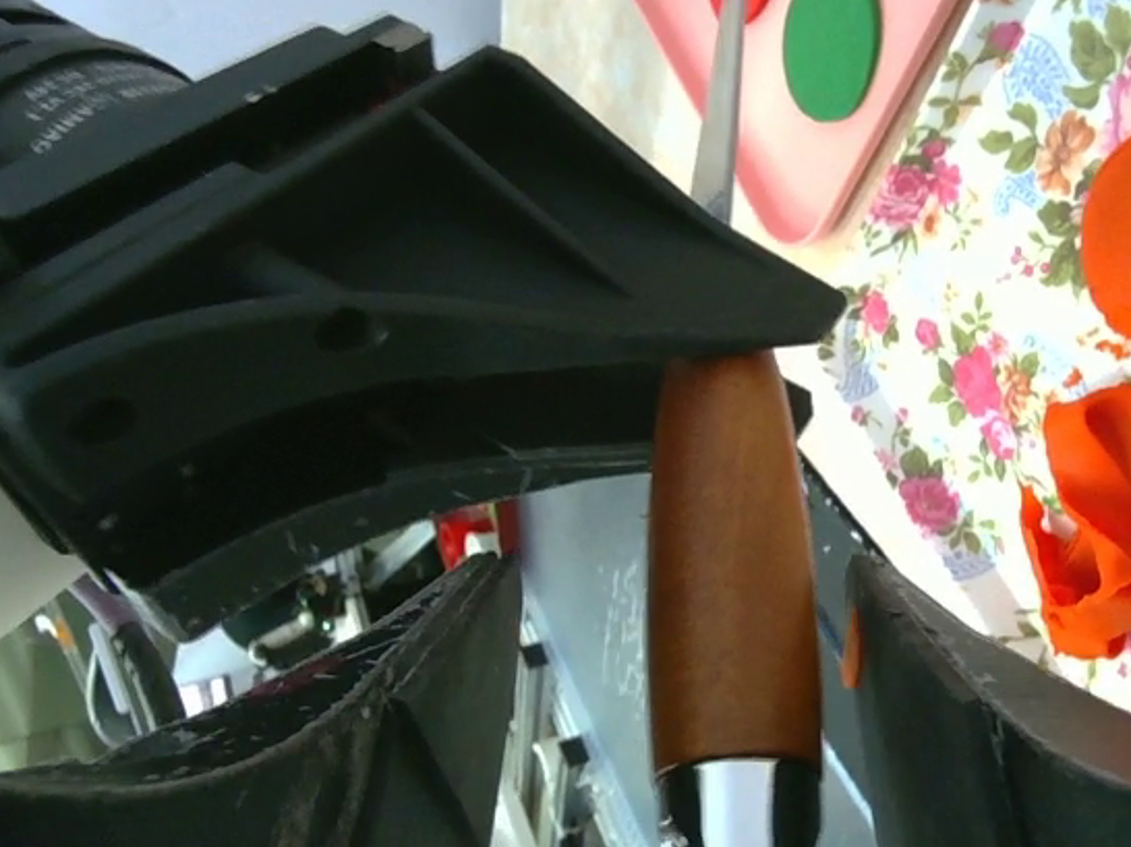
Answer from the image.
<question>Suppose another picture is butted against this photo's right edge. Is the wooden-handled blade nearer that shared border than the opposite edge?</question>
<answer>yes</answer>
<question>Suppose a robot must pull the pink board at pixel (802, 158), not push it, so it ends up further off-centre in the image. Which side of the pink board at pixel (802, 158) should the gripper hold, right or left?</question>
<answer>right</answer>
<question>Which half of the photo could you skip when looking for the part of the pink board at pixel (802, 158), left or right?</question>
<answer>left</answer>
